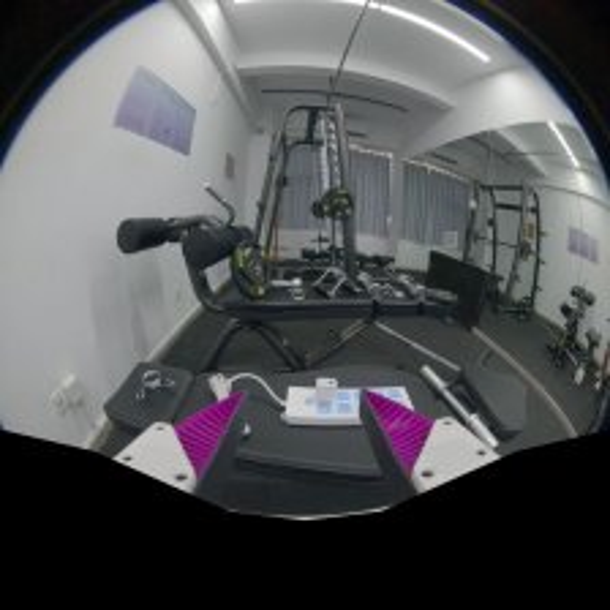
the surface at column 132, row 382 z-depth:
51 centimetres
the surface at column 191, row 156 distance to camera:
151 centimetres
distance camera to the surface at column 379, row 257:
294 centimetres
